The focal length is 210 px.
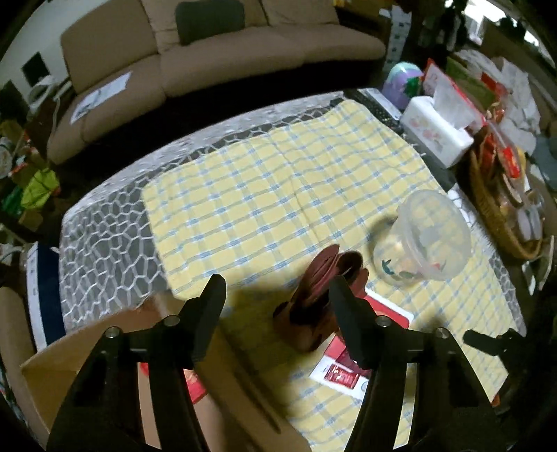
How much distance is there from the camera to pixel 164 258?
291 millimetres

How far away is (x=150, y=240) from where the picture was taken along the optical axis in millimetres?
305

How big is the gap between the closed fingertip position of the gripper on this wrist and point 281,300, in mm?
149

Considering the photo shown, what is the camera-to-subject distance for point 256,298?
267 mm

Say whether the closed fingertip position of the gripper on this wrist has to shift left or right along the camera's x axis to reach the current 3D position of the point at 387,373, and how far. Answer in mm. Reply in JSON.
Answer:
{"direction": "right", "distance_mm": 36}

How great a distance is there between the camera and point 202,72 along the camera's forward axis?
64.3 cm

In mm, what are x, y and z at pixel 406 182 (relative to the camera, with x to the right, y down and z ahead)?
(241, -80, 343)

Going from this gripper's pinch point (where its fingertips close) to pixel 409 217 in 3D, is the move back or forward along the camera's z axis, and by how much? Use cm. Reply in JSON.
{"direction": "forward", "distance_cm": 7.1}

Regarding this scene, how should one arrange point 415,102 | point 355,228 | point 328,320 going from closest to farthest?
point 328,320, point 355,228, point 415,102

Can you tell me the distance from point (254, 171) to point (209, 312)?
0.295m

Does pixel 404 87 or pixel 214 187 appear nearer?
pixel 214 187

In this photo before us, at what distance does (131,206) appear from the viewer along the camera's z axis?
0.332 meters

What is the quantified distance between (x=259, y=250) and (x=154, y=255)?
0.548ft

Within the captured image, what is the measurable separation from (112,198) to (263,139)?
1.075 ft

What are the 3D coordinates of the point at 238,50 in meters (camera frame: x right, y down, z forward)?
(-0.156, -0.723, 0.664)

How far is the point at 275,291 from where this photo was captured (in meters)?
0.270

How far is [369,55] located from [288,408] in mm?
1437

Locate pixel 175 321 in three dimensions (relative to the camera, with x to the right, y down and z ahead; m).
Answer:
(-0.042, 0.040, 0.077)

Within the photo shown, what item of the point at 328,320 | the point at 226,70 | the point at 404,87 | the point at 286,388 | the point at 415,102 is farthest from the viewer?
the point at 226,70

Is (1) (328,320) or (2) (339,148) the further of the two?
(2) (339,148)

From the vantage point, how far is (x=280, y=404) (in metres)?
0.204

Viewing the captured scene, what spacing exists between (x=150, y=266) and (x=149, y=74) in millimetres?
824

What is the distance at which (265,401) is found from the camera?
0.665 feet

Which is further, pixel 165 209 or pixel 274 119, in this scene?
pixel 274 119

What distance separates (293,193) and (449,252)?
23.9 cm

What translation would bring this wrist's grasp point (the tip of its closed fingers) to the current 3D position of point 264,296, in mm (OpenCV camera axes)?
(-15, 57, 138)

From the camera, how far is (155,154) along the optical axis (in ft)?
1.262
